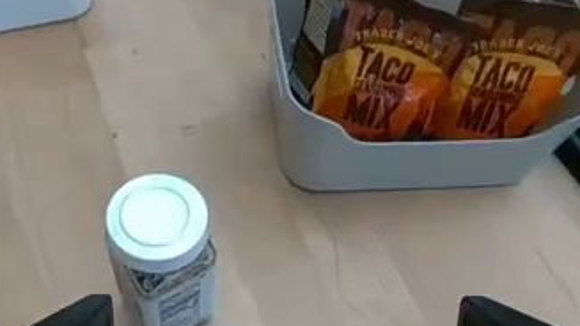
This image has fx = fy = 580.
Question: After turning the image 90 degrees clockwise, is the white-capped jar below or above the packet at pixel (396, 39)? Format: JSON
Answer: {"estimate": "above"}

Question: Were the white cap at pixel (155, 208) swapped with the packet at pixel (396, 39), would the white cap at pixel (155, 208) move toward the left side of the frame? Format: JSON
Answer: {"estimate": "no"}

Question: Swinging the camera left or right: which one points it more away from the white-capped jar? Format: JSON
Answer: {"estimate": "right"}

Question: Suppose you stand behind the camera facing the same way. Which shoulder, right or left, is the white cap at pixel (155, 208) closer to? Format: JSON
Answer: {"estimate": "left"}

